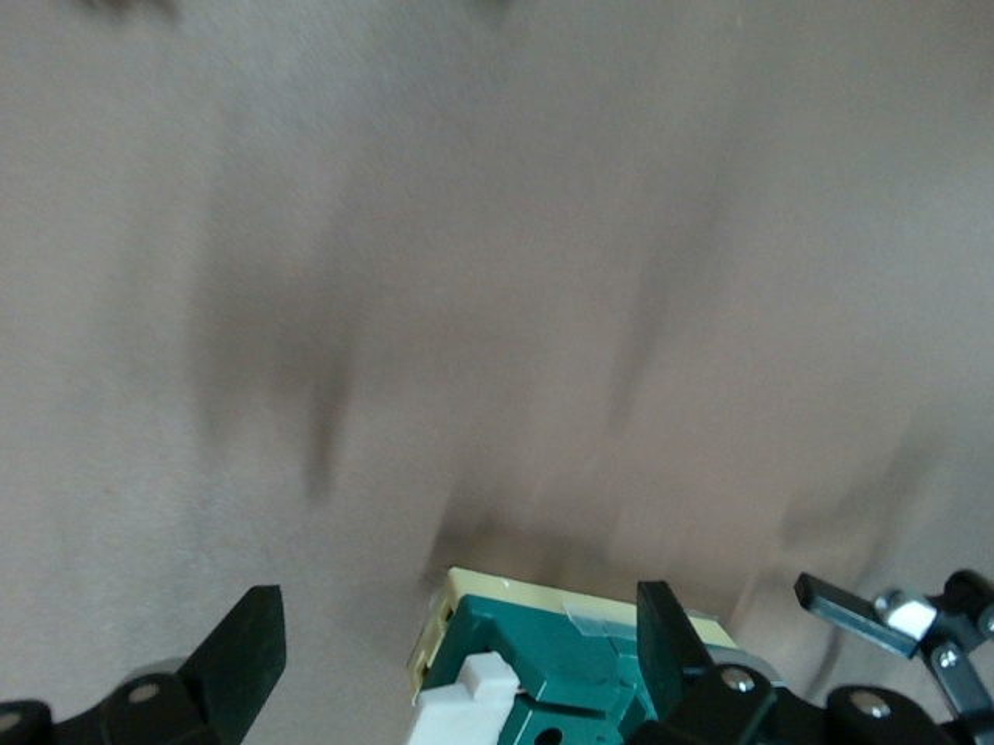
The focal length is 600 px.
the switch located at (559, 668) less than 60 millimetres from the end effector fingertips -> yes
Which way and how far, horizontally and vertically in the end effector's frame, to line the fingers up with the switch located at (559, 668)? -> right by 28 millimetres, down by 27 millimetres
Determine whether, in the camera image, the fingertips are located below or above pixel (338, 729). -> above
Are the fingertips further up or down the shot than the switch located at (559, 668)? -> up
